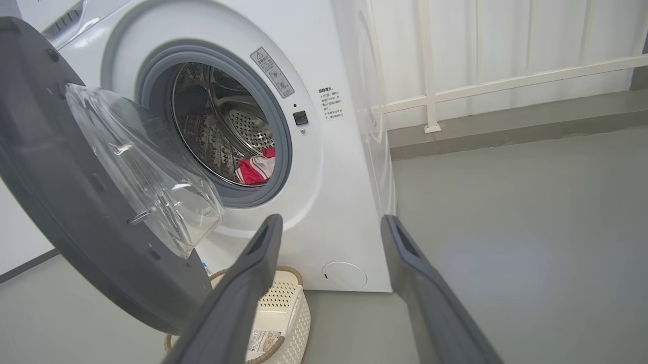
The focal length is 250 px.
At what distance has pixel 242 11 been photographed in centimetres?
31.8

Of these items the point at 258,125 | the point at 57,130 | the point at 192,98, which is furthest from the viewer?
the point at 258,125

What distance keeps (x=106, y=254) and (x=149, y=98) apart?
1.245ft

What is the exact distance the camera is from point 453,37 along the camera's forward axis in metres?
0.863

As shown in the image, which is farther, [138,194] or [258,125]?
[258,125]

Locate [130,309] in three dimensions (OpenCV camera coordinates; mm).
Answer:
(-151, 101, 184)

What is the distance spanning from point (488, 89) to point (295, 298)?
0.982m

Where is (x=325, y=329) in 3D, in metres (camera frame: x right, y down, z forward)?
(0.003, 0.323, 0.524)

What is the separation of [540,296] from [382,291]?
0.985 ft

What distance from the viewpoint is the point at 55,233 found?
14.5cm

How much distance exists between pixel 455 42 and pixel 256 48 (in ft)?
2.732

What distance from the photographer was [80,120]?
0.199m

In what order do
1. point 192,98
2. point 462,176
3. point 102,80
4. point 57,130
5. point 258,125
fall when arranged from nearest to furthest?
point 57,130, point 102,80, point 192,98, point 258,125, point 462,176

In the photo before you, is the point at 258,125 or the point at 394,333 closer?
the point at 394,333

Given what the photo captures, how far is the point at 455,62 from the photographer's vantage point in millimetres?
904

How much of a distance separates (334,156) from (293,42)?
17.2 centimetres

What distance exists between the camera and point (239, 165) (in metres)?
0.611

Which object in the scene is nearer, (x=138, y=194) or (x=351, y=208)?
(x=138, y=194)

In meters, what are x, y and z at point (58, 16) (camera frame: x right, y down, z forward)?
(-0.454, -0.280, 0.381)

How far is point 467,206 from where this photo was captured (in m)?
0.727

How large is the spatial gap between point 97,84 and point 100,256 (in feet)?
1.433

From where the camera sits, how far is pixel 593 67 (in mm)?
795

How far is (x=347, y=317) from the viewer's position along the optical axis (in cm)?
53.6
